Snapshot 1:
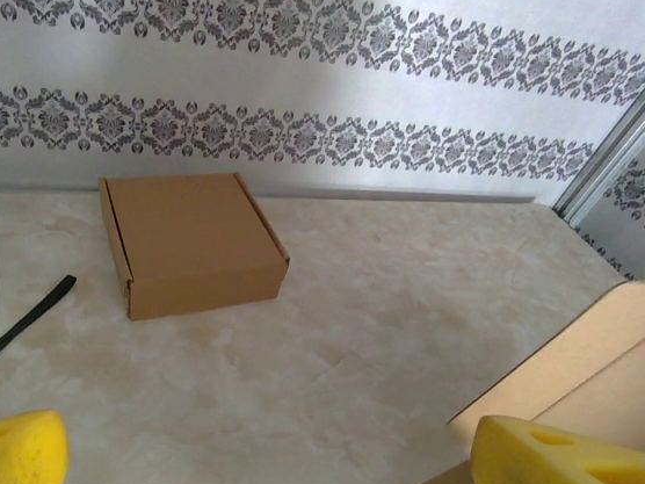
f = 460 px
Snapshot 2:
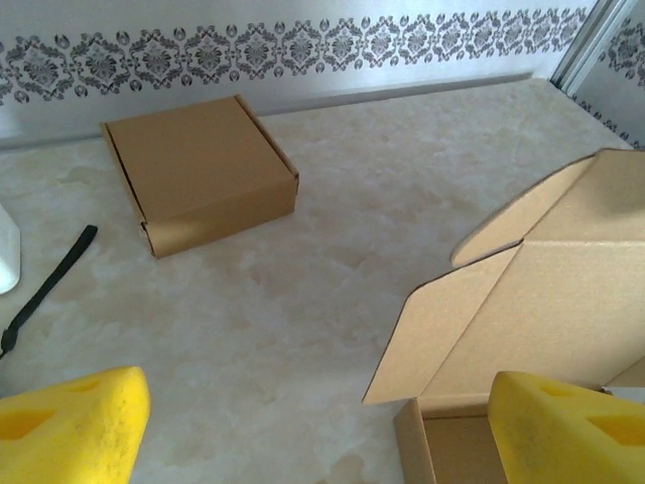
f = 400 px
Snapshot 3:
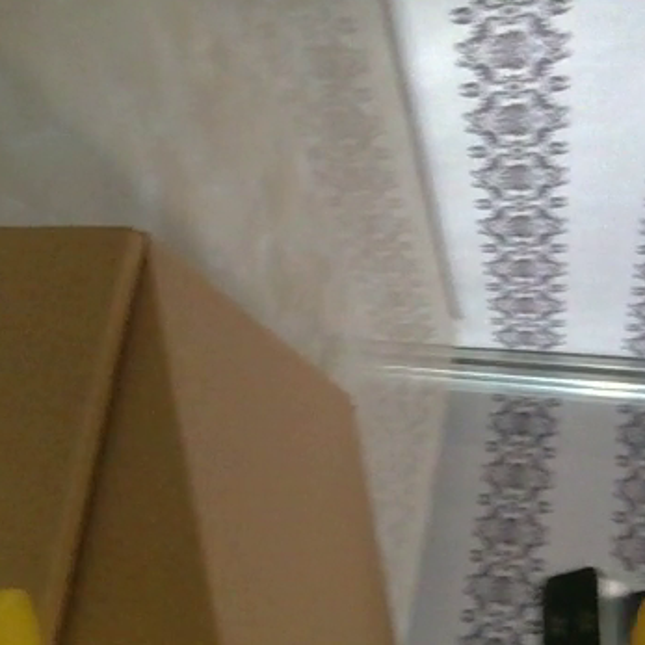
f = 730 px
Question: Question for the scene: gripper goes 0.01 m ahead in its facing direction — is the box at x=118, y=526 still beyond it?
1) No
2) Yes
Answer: 2

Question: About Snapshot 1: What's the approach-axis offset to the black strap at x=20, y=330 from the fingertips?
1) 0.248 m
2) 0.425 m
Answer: 1

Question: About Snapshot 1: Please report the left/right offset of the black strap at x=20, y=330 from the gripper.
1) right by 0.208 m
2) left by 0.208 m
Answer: 2

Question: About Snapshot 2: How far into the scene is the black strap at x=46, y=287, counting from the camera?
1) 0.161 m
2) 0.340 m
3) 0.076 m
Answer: 2

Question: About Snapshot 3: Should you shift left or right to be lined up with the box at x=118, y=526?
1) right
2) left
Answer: 2

